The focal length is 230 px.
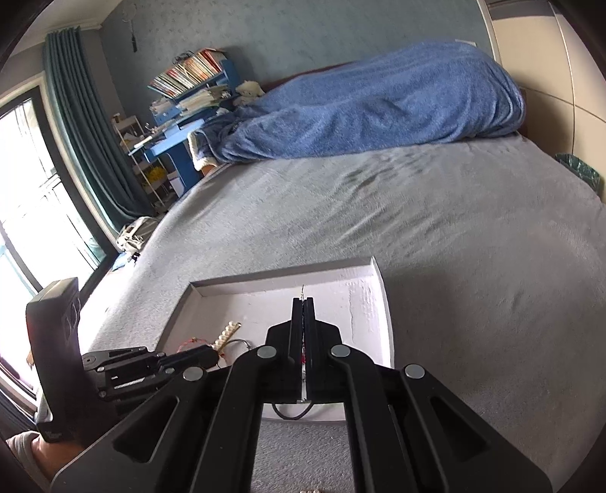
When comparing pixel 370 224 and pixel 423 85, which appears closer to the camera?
pixel 370 224

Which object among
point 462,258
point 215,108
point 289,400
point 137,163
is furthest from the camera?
point 137,163

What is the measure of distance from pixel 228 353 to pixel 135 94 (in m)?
2.385

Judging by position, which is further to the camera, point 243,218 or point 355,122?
point 355,122

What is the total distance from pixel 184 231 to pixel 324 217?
0.400 meters

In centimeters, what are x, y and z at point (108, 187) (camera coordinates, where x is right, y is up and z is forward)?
(-159.3, 49.4, 138.8)

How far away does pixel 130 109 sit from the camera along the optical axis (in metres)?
1.482

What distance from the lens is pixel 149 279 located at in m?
0.461

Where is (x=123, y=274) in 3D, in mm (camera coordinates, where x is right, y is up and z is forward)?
(-1280, -193, 1308)

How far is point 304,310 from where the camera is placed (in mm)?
110

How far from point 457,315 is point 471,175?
383mm

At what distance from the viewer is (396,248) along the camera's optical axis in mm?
335

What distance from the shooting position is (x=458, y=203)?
0.366 meters

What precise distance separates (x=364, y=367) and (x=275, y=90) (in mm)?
1280

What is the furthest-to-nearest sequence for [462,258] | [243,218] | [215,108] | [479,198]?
[215,108] → [243,218] → [479,198] → [462,258]

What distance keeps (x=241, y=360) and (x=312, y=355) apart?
26 millimetres

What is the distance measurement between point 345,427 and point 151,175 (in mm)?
2340

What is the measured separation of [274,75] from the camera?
4.278 ft

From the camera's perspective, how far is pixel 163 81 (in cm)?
119.1

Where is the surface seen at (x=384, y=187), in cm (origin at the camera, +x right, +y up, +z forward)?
(17.7, 12.9, 47.8)

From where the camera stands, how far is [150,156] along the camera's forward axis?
4.500 ft

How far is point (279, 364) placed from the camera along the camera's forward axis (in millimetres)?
76
